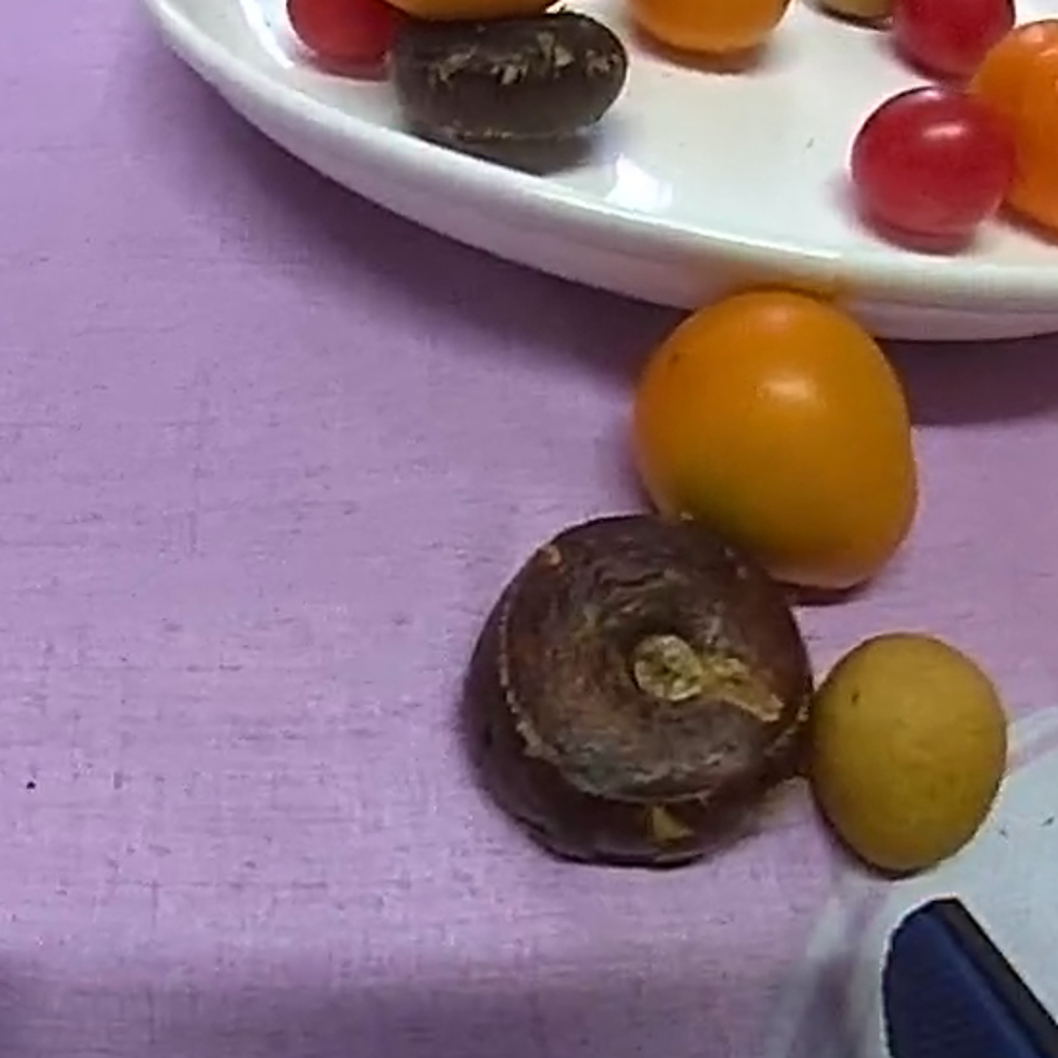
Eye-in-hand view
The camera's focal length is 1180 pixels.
> Which of these is tinier in real life, the dark brown fruit seen at [636, 697] or the small yellow fruit seen at [903, 715]?
the small yellow fruit
> Please state whether the small yellow fruit seen at [903, 715] is down or up from the white plate seen at [711, 177] in the image frame.
down
> Is the dark brown fruit seen at [636, 697] to the left or right of the small yellow fruit seen at [903, 715] in the image?
left
> To reach where the white plate seen at [711, 177] sits, must the small yellow fruit seen at [903, 715] move closer to the camera or farther from the camera?
farther
> Tell me which way the white plate seen at [711, 177] should move sideways to be centred in the frame.
left
> With respect to the picture, does the dark brown fruit seen at [636, 697] head down or up to reach the white plate seen at [711, 177]?
up
> Which way does the white plate seen at [711, 177] need to move relative to the camera to reach the dark brown fruit seen at [636, 697], farther or closer?
closer
